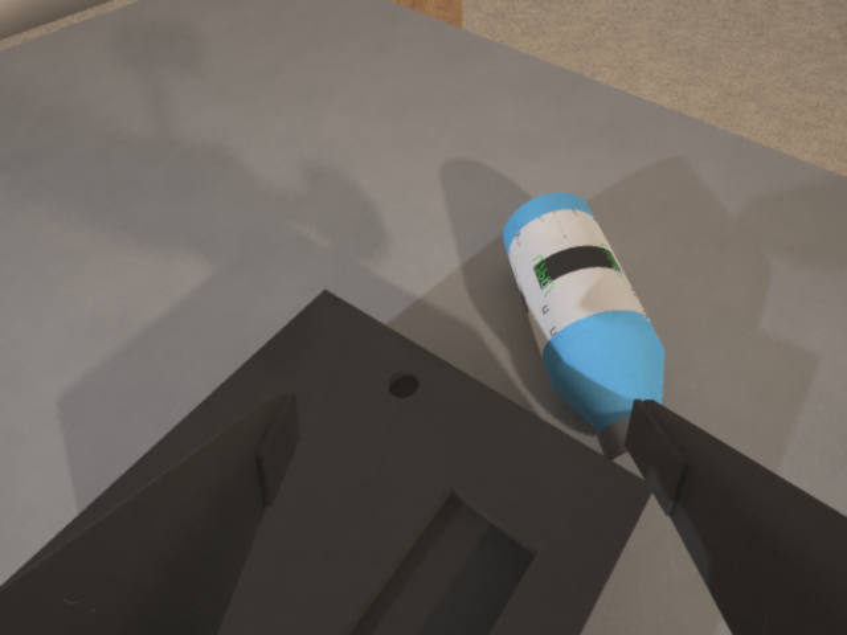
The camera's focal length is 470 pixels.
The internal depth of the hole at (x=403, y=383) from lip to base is 5mm.
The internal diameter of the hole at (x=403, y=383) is 13mm.
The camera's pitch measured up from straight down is 38°.
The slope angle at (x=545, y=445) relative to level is 0°.
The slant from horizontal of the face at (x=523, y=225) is 45°.
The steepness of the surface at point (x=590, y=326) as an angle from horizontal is 18°.
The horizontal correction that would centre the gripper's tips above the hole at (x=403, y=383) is 46mm.
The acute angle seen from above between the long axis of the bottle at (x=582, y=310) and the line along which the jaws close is 82°.
